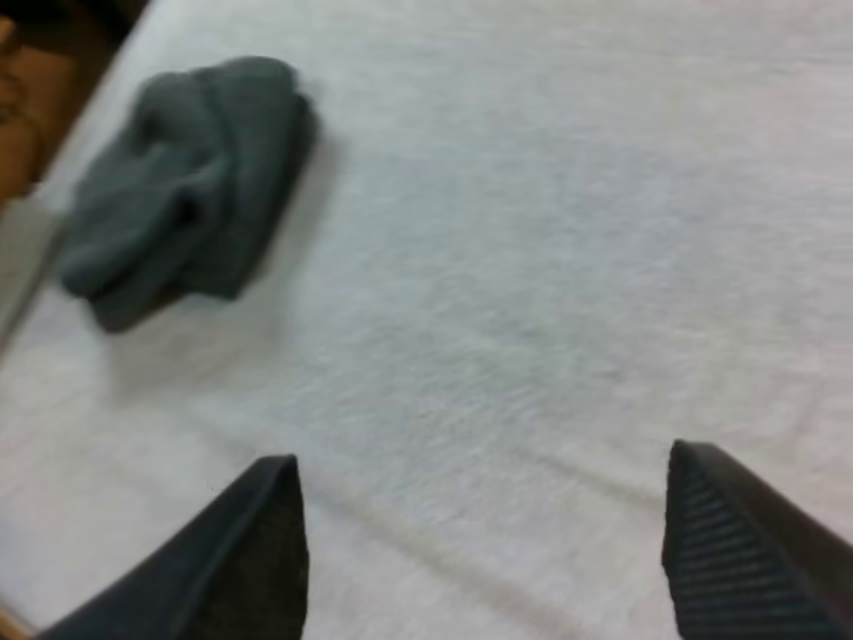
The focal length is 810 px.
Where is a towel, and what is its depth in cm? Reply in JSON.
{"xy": [179, 206], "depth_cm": 53.2}
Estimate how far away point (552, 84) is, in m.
0.516
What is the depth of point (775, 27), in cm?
46.2
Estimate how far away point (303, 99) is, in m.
0.576
